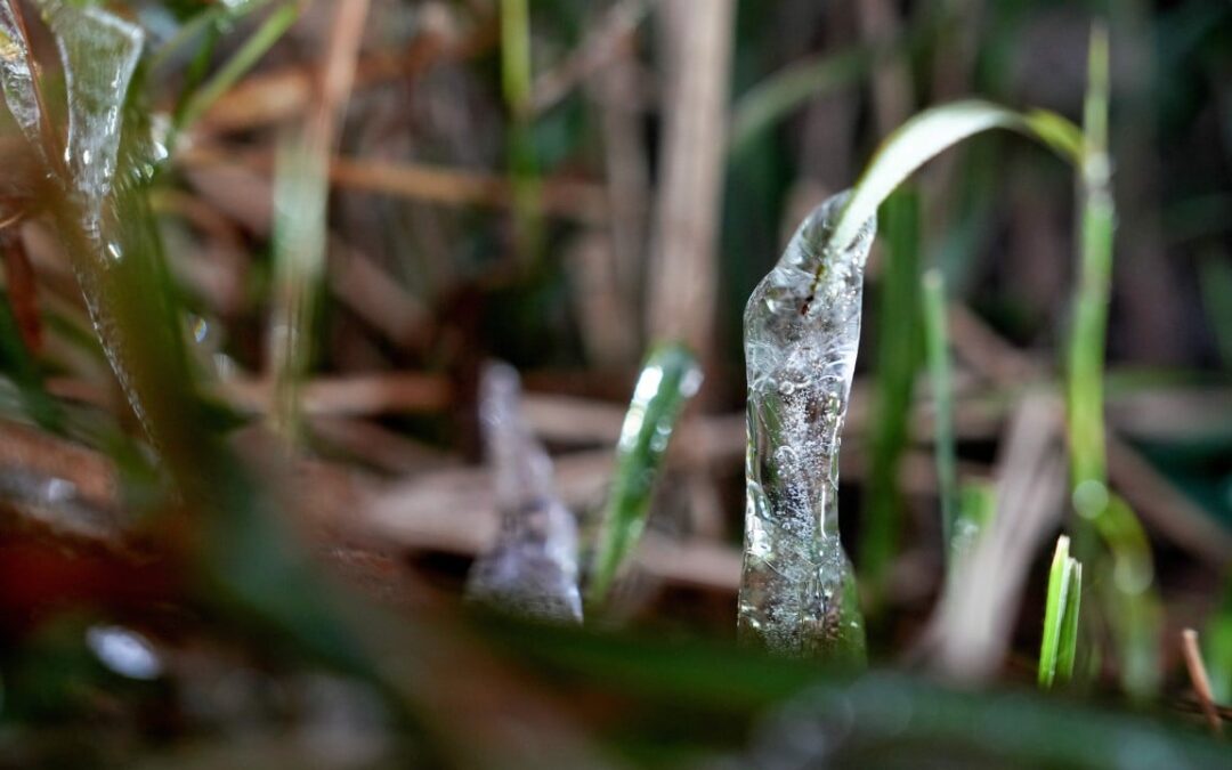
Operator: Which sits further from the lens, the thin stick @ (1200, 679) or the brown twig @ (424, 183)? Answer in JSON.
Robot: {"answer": "brown twig"}
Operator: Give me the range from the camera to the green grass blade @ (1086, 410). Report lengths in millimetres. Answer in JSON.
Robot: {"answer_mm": 163}
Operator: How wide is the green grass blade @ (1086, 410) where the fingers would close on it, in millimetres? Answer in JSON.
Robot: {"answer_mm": 3}
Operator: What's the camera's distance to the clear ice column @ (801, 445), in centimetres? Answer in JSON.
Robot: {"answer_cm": 12.7}
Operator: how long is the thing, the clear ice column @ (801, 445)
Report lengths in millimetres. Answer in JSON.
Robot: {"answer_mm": 31}
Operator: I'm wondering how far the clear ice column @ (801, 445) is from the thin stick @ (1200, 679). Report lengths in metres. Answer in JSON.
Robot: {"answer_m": 0.037}
